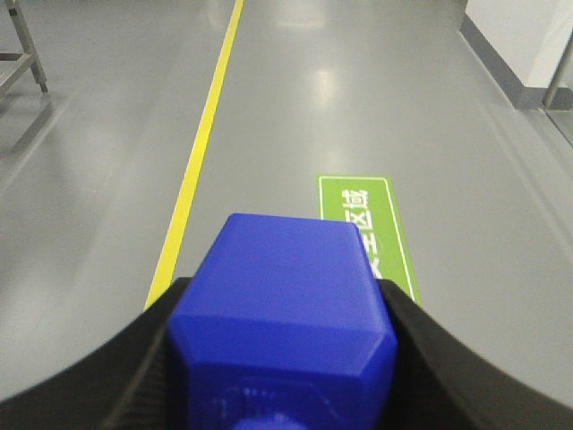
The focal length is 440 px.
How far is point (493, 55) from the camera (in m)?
2.40
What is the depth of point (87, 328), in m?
1.21
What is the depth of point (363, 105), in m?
2.15
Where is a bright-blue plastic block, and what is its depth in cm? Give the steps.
Position in the image: (279, 329)
Edge pixels: (168, 322), (389, 322)
Apparent size = 389 - 168 = 221 px
Actual size ≈ 4.7 cm
Distance from the camera = focal length × actual size / apparent size = 440 × 4.7 / 221 = 9.4 cm
